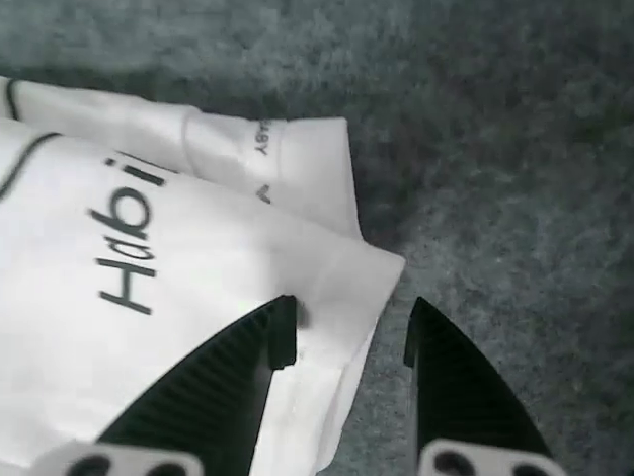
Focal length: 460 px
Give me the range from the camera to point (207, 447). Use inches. 3.2 inches.
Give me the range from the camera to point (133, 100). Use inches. 5.2 inches.
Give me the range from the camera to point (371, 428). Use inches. 7.4 inches.
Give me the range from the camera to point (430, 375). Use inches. 3.9 inches.
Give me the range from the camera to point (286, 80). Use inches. 5.7 inches.
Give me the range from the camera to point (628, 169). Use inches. 5.7 inches.
